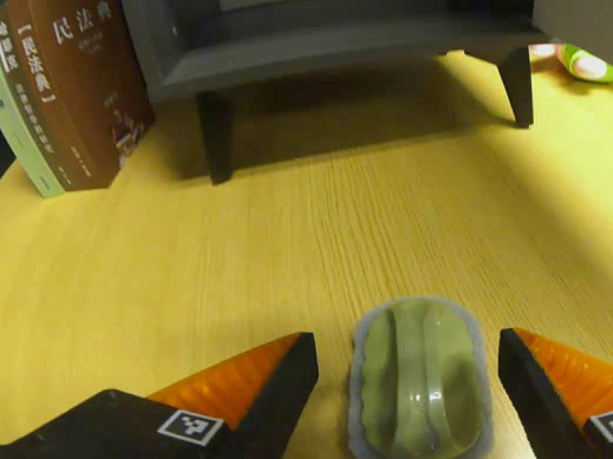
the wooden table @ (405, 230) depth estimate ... 28.3 cm
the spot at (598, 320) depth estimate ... 18.7 cm
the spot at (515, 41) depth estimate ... 24.6 cm
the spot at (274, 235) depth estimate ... 30.9 cm
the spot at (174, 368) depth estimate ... 24.0 cm
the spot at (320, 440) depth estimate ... 18.9 cm
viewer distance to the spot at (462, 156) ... 32.7 cm
